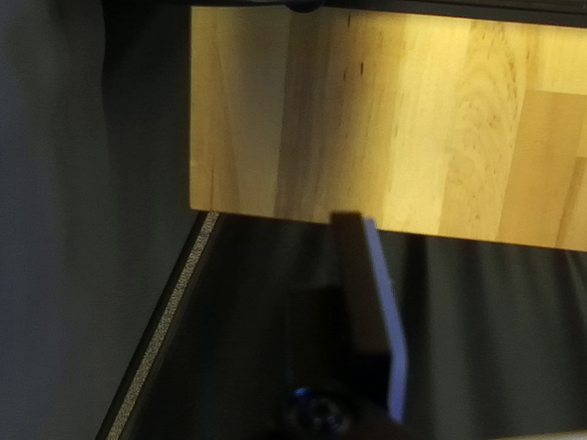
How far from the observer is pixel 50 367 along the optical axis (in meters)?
0.591

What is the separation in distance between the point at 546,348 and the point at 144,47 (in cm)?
39.8

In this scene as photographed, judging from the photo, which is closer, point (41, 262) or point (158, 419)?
point (41, 262)

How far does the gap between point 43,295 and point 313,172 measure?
0.642 ft

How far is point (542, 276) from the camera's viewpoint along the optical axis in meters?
0.755

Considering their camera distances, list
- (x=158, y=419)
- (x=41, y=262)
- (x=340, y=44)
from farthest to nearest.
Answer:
(x=158, y=419), (x=41, y=262), (x=340, y=44)

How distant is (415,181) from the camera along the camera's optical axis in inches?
20.72

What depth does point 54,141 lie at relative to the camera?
56.0 cm

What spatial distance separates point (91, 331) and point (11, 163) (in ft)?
0.614

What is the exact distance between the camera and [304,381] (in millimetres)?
109

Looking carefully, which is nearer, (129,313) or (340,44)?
(340,44)

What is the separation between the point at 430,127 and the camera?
511mm

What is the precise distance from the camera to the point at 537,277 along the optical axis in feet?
2.469

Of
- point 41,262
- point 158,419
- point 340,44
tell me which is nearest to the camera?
point 340,44

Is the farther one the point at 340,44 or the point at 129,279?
the point at 129,279

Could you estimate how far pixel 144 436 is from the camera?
68.3 cm

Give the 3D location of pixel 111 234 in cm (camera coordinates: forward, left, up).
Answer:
(67.6, 14.1, -1.2)

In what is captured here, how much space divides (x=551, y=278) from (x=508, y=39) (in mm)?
326

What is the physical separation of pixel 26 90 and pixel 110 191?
0.156m

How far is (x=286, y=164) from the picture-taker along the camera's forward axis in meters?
0.531

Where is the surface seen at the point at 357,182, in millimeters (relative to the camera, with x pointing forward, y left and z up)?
(530, -38, 23)

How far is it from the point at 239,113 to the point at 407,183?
0.355ft

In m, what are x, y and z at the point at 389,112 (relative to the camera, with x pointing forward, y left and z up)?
(0.509, -0.055, 0.061)
